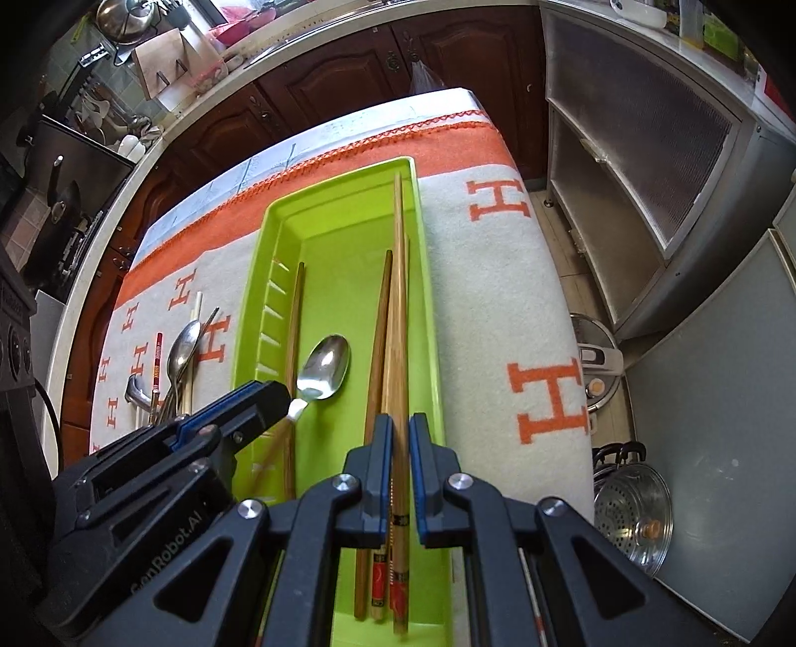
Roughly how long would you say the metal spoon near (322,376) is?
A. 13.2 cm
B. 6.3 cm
B. 6.3 cm
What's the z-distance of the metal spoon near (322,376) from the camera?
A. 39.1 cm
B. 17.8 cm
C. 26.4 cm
B. 17.8 cm
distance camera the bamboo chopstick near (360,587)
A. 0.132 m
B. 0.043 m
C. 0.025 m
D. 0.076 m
A. 0.132 m
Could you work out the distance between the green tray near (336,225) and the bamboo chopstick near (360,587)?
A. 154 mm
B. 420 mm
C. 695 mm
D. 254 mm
D. 254 mm
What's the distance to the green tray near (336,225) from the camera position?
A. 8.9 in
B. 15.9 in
A. 8.9 in
